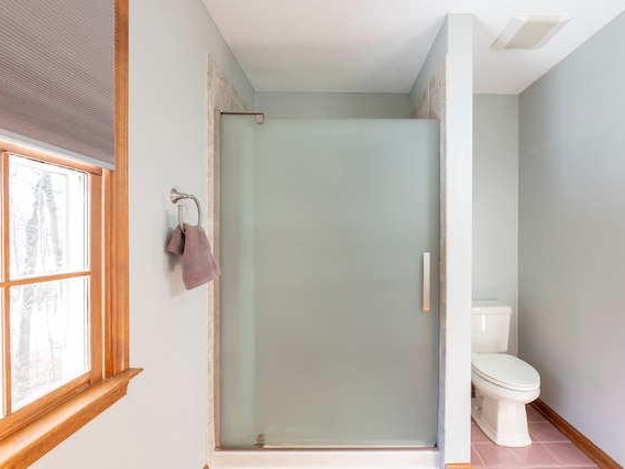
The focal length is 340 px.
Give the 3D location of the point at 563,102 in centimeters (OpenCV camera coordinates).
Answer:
(167, -87, 221)

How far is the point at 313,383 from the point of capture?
192cm

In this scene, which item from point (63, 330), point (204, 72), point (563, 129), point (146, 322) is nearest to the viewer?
point (63, 330)

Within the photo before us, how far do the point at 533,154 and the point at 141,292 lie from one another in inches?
109

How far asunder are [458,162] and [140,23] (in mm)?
1494

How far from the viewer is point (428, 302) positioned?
1.85 m

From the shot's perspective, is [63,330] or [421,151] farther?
[421,151]

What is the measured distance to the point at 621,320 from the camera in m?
1.77

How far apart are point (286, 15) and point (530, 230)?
228 centimetres

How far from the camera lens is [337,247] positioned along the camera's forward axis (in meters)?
1.90

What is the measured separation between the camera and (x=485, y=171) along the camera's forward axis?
2.76 metres

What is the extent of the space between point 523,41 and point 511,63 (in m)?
0.30

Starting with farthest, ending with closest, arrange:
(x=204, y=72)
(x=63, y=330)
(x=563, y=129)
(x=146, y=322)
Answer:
(x=563, y=129)
(x=204, y=72)
(x=146, y=322)
(x=63, y=330)

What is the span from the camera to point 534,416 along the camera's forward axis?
7.90ft

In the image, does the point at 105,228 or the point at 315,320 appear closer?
the point at 105,228

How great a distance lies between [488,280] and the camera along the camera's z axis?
274cm

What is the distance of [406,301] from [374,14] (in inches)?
60.4

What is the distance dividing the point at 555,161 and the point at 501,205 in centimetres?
54

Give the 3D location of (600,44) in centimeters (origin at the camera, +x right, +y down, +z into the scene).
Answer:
(164, -108, 189)

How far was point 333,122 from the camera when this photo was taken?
1889 mm

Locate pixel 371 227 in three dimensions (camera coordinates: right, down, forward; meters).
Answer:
(0.33, -0.04, 1.89)

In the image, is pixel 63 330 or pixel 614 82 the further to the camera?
pixel 614 82

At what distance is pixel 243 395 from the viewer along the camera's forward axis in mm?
1932
